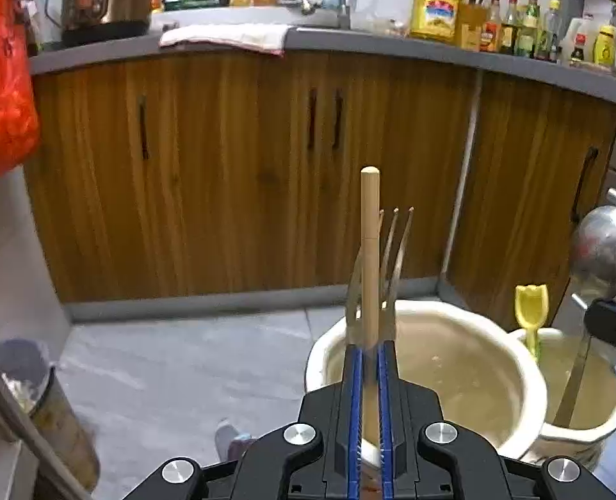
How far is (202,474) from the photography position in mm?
68

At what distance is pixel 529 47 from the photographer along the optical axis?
3.409 ft

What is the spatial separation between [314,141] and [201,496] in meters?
0.924

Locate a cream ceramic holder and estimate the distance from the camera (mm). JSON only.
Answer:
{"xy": [499, 382], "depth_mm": 134}

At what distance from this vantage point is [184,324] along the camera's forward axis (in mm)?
1125

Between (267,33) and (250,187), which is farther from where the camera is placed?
(250,187)

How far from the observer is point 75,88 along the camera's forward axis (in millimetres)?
758

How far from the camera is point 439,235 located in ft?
3.698

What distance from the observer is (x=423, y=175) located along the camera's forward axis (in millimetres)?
1022

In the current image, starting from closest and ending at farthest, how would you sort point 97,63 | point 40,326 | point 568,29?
point 97,63 → point 40,326 → point 568,29

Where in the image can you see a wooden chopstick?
(370, 248)

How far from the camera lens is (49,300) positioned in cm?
96.5

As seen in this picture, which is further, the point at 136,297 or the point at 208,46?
the point at 136,297

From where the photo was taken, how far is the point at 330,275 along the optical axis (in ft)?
3.748

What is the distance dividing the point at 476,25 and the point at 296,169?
84.9 centimetres

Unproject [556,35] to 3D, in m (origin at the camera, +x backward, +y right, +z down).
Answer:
(-0.934, 0.756, -0.702)

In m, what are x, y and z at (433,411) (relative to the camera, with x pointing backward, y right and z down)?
(-0.083, 0.028, 0.038)

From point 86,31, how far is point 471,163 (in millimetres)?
1085

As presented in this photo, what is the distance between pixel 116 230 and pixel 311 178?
53.1 cm
